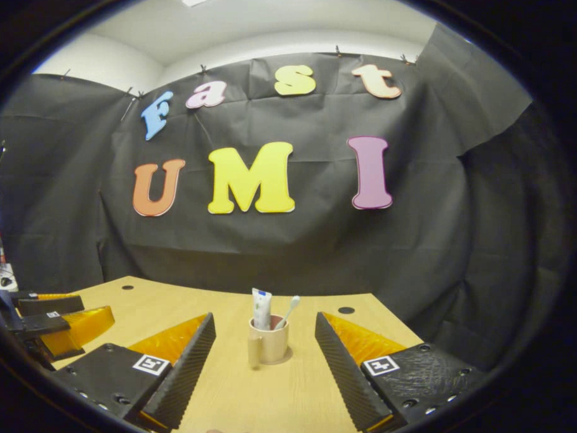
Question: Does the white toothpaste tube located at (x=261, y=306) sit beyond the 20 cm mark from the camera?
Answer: yes

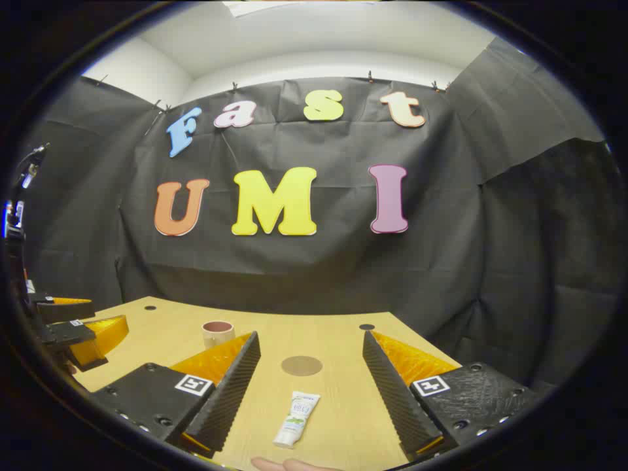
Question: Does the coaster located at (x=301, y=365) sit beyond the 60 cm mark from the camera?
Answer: no

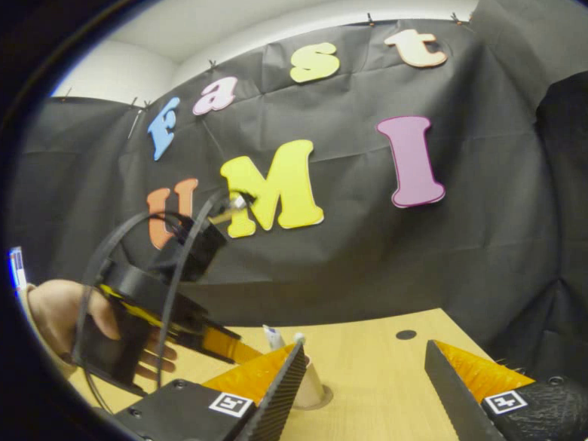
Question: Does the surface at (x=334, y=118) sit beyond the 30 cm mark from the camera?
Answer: yes

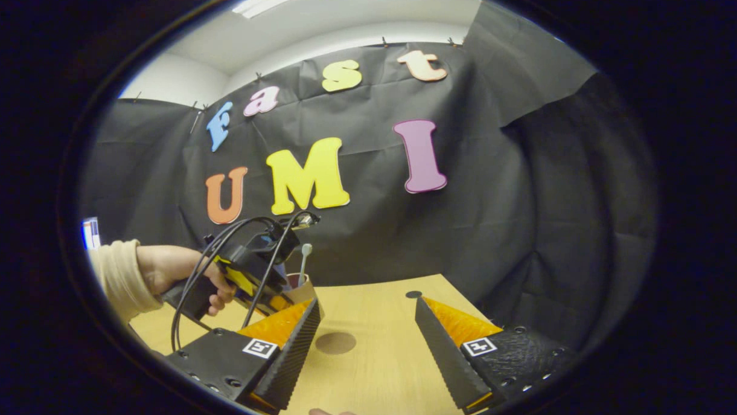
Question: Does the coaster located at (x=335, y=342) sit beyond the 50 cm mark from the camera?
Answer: no

